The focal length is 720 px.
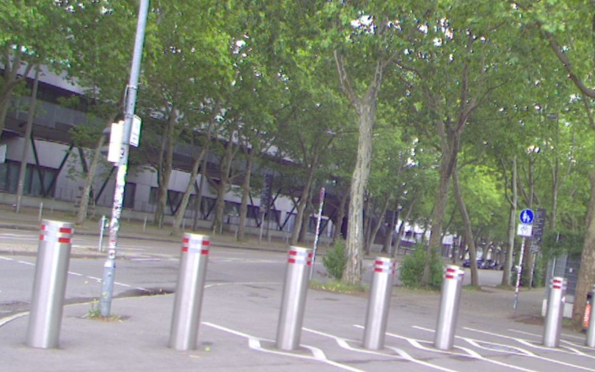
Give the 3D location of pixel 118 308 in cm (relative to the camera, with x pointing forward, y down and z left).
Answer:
(1205, 193, 286)

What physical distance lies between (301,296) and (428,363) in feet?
6.48

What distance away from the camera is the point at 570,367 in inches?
421

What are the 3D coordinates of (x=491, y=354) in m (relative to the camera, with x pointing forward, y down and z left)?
(11.07, 2.57, -3.09)

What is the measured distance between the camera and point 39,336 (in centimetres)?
783

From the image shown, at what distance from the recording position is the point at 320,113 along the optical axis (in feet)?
158

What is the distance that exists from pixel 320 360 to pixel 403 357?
1.54 m

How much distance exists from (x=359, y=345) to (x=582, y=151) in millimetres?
51576

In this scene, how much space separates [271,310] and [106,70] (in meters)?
19.7

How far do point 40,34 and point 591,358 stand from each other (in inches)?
969

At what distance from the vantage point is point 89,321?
33.8ft

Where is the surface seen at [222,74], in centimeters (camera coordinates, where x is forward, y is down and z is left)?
(3917, -552, 374)

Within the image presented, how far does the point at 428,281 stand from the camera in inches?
1101

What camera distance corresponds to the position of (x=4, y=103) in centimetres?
4193

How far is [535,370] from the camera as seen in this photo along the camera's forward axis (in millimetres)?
10088

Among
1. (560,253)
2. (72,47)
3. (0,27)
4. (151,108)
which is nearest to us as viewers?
(560,253)

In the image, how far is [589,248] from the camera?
18729 millimetres

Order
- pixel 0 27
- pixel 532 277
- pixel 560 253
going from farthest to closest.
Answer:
pixel 532 277, pixel 0 27, pixel 560 253

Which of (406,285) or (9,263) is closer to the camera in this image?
(9,263)

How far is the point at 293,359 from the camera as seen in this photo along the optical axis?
8.75 metres

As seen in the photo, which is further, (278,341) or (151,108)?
(151,108)

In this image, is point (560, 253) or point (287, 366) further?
point (560, 253)

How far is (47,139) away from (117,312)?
174 ft
